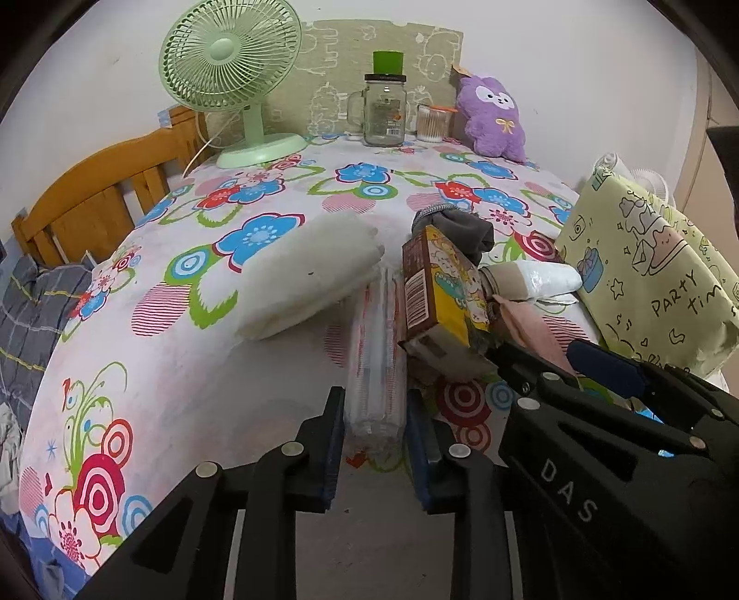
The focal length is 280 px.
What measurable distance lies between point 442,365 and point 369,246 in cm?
7.2

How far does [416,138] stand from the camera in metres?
0.505

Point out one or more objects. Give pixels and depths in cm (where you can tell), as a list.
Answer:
- purple plush [492,118]: 40.5 cm
- clear plastic packet [377,365]
- green fan [231,74]
- glass jar [384,111]

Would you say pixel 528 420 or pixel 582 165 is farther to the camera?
pixel 582 165

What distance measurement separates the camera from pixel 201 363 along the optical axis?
5.65 inches

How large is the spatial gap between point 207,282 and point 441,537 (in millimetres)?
219

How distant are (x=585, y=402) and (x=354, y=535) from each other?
3.85 inches

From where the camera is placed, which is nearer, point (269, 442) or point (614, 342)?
point (269, 442)

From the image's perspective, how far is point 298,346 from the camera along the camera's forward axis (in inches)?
6.04

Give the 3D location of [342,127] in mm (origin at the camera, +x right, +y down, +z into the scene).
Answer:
(-65, -427, 513)

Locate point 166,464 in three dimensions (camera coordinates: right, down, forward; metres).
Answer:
(-0.104, 0.071, 0.102)

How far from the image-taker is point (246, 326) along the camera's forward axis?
0.144 meters

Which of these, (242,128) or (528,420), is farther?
(242,128)

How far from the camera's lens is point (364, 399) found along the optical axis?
3.97 inches

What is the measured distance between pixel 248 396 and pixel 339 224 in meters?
0.110

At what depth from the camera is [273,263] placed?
0.160 meters

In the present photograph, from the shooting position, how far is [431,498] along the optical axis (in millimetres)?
61

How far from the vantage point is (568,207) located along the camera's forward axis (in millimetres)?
317
